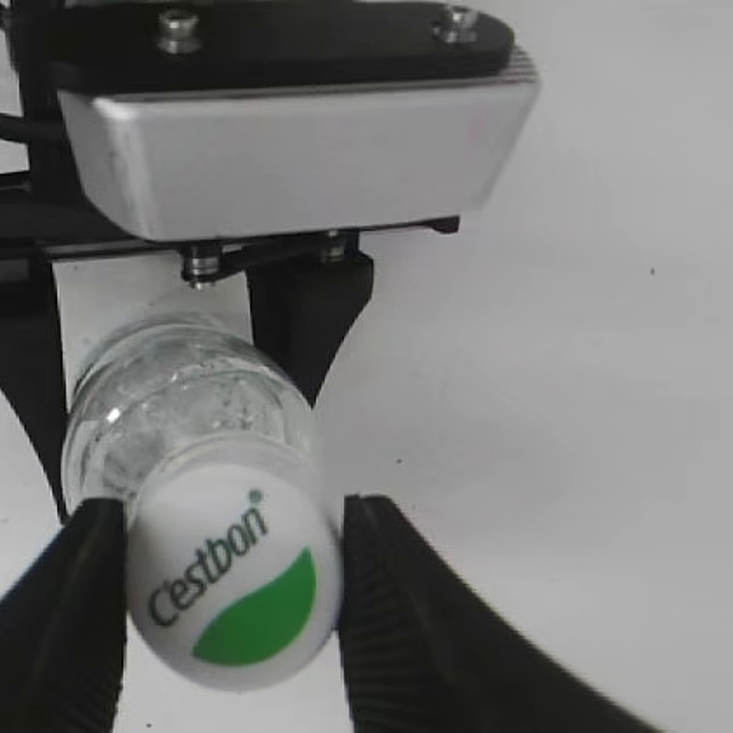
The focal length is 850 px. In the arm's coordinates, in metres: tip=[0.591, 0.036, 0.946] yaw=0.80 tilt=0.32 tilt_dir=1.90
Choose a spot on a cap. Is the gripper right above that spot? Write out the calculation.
Cap: pixel (233, 591)
Where the gripper would land: (237, 563)
Error right in the image ≈ -0.002 m
Error up in the image ≈ -0.002 m
Image right, in the arm's axes = (cos(yaw), sin(yaw)) = (cos(0.80), sin(0.80)) = (0.697, 0.717)
Image up, in the arm's axes = (-sin(yaw), cos(yaw)) = (-0.717, 0.697)
Move = error right × image right + error up × image up = -0.002 × (0.697, 0.717) + (-0.002) × (-0.717, 0.697) = (0.000, -0.003) m
Target = tip + move = (0.591, 0.036) + (0.000, -0.003) = (0.591, 0.033) m
Length of the move = √(0.000² + (-0.003)²) = 0.003 m
Lined up (within 0.02 m)? 0.003 < 0.02, so yes
